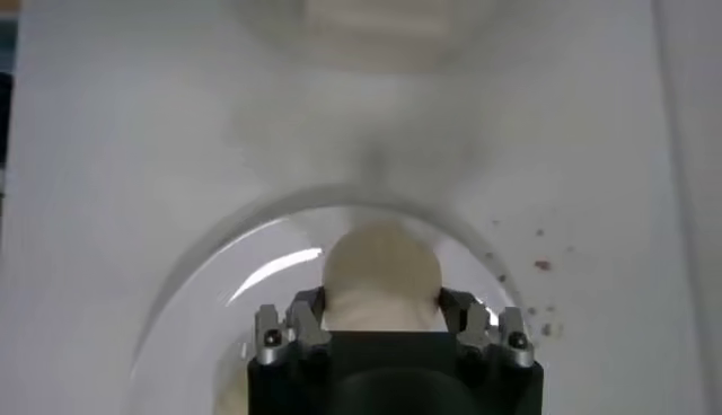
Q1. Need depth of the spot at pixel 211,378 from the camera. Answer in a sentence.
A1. The z-distance from the camera to the spot at pixel 211,378 is 30.6 cm.

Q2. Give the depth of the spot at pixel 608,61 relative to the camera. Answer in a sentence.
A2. From the viewpoint of this photo, the spot at pixel 608,61 is 39.4 cm away.

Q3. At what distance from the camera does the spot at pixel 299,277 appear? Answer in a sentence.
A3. The distance from the camera to the spot at pixel 299,277 comes out to 32.1 cm.

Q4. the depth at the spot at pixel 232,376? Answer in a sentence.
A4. In camera coordinates, the spot at pixel 232,376 has a depth of 30.9 cm.

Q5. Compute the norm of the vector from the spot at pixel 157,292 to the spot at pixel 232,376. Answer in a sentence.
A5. A string stretched from the spot at pixel 157,292 to the spot at pixel 232,376 would measure 9.5 cm.

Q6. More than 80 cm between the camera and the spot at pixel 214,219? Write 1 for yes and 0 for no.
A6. 0

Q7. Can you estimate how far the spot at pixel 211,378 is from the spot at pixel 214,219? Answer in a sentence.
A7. The distance separating the spot at pixel 214,219 and the spot at pixel 211,378 is roughly 13.4 cm.

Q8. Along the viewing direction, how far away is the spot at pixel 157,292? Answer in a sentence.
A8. The picture puts the spot at pixel 157,292 at a depth of 31.2 cm.

